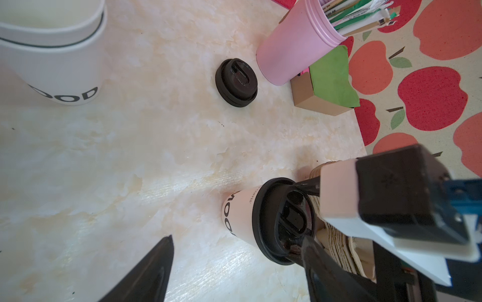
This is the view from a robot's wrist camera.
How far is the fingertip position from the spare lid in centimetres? Approx. 26.6 centimetres.
